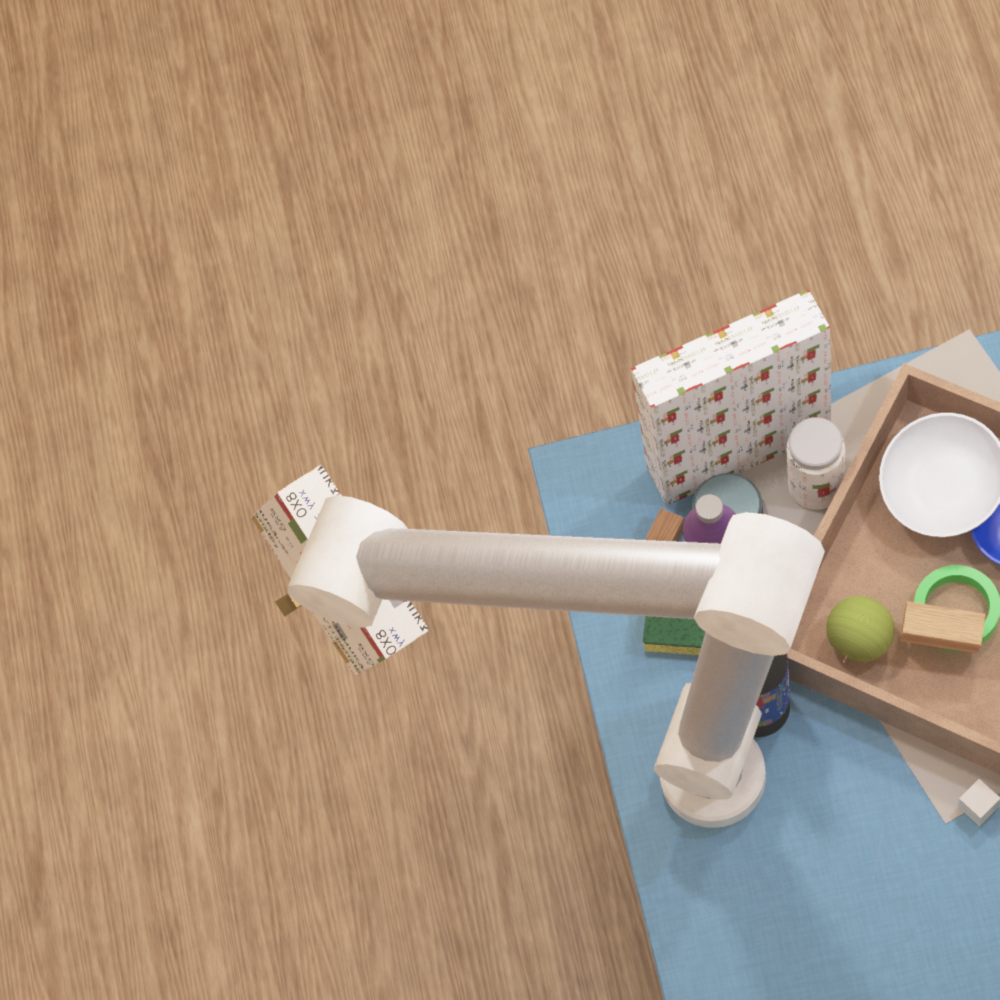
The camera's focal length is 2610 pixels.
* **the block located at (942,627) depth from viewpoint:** 3.01 m
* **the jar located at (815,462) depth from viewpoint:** 3.05 m
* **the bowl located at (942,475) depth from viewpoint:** 3.12 m
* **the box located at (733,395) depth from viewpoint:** 3.00 m
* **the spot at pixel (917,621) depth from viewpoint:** 3.01 m
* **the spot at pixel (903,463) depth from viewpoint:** 3.13 m
